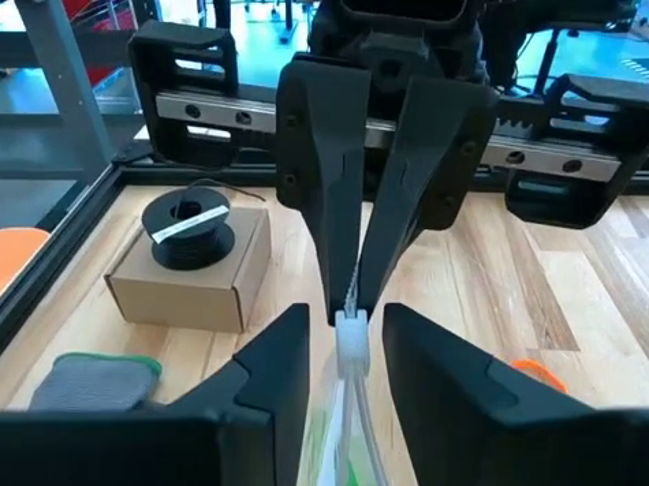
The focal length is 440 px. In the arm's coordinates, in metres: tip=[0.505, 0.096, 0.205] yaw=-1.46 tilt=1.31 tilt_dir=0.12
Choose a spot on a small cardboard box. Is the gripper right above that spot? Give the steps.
Small cardboard box: pixel (202, 299)
Spot straight below the gripper: (351, 326)
Error right in the image ≈ -0.100 m
Error up in the image ≈ 0.174 m
Image right, in the arm's axes = (cos(yaw), sin(yaw)) = (cos(-1.46), sin(-1.46)) = (0.111, -0.994)
Image up, in the arm's axes = (-sin(yaw), cos(yaw)) = (0.994, 0.111)
Move = error right × image right + error up × image up = -0.100 × (0.111, -0.994) + 0.174 × (0.994, 0.111) = (0.162, 0.119) m
Goal = tip + move = (0.505, 0.096) + (0.162, 0.119) = (0.667, 0.215) m
Length of the move = √(0.162² + 0.119²) = 0.201 m
Lined up (within 0.02 m)? 0.201 ≥ 0.02, so no
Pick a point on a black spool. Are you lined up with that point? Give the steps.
Black spool: pixel (200, 245)
Spot straight below the gripper: (351, 326)
Error right in the image ≈ -0.101 m
Error up in the image ≈ 0.200 m
Image right, in the arm's axes = (cos(yaw), sin(yaw)) = (cos(-1.46), sin(-1.46)) = (0.111, -0.994)
Image up, in the arm's axes = (-sin(yaw), cos(yaw)) = (0.994, 0.111)
Move = error right × image right + error up × image up = -0.101 × (0.111, -0.994) + 0.200 × (0.994, 0.111) = (0.188, 0.123) m
Goal = tip + move = (0.505, 0.096) + (0.188, 0.123) = (0.693, 0.219) m
Length of the move = √(0.188² + 0.123²) = 0.225 m
Lined up (within 0.02 m)? 0.225 ≥ 0.02, so no
